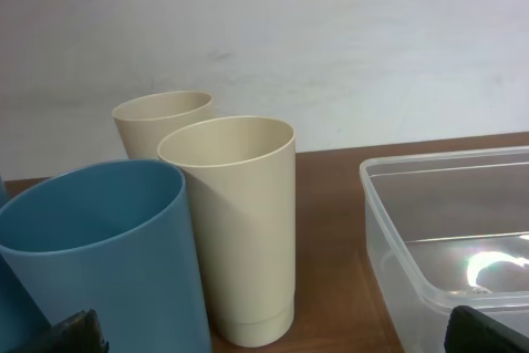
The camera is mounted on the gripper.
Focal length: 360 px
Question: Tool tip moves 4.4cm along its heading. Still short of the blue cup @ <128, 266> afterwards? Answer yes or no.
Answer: yes

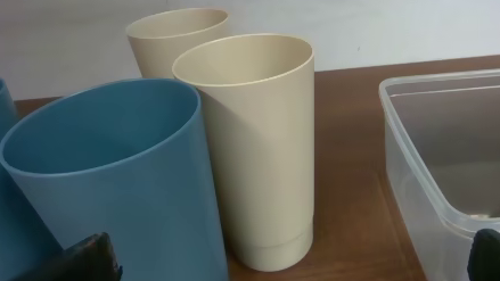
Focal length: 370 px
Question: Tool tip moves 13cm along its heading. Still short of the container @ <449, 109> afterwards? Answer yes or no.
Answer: yes

